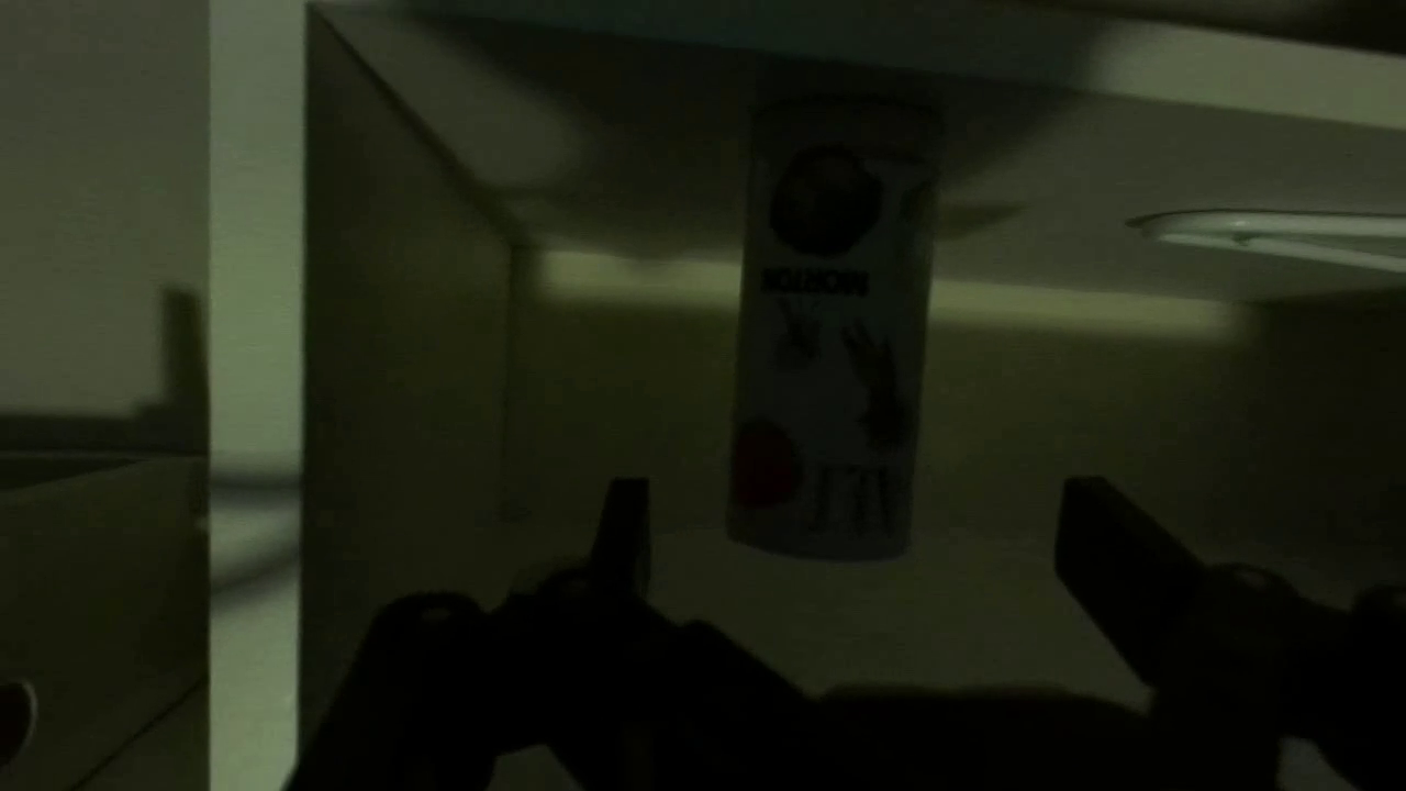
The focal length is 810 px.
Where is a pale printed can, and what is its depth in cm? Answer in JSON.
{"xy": [829, 375], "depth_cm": 15.9}
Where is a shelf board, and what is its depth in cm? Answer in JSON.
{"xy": [1241, 84], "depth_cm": 14.2}
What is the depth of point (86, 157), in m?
0.474
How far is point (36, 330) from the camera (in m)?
0.479
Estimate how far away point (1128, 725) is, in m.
0.088
